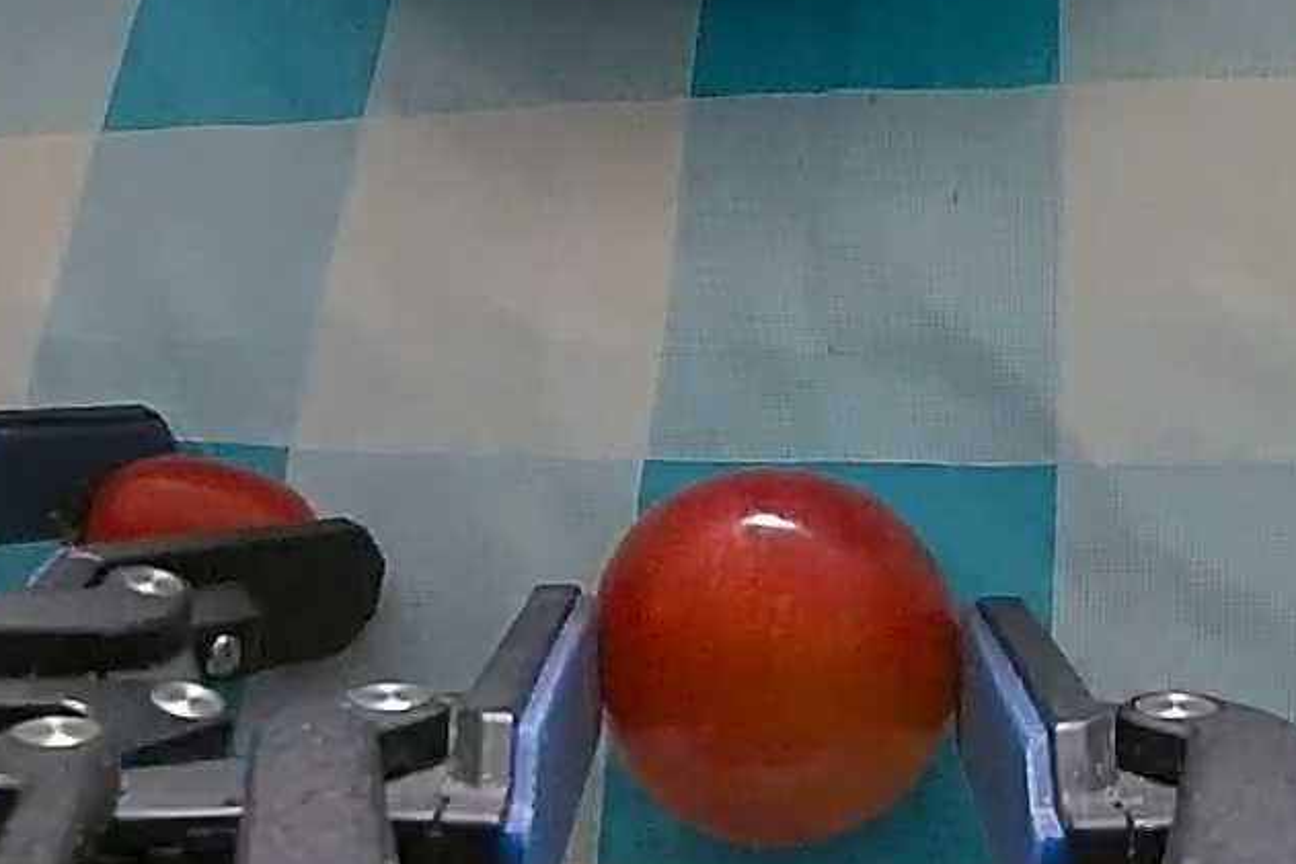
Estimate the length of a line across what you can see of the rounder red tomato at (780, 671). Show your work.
True size ≈ 3.7 cm
Edges: (769, 470), (791, 847)
Size in pixels = sqrt((791 - 769)^2 + (847 - 470)^2) = 378 px
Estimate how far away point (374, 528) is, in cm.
21.3
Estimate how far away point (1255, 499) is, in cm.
18.7
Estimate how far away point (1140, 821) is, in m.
0.095
